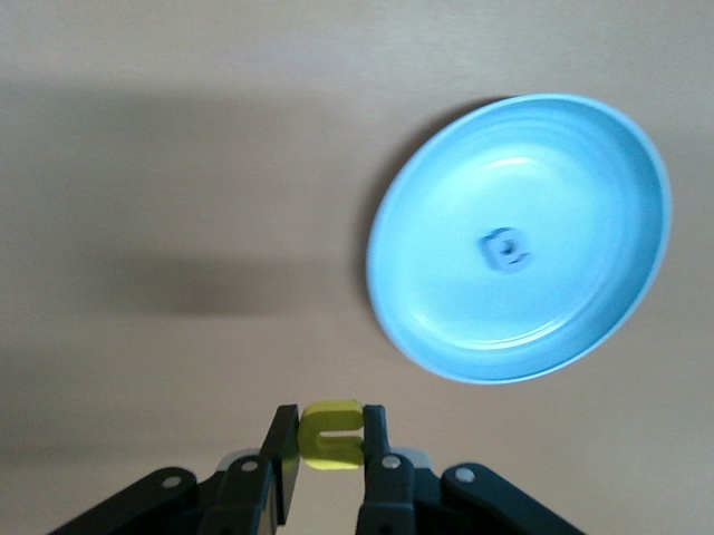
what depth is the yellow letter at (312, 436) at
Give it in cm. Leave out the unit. 14.7
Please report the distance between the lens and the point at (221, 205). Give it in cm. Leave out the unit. 26.4
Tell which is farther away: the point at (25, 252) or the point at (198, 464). point at (198, 464)
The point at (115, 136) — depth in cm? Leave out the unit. 24.2
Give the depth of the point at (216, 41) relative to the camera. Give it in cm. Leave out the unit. 23.0
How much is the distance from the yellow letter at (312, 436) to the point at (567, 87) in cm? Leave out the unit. 24.9
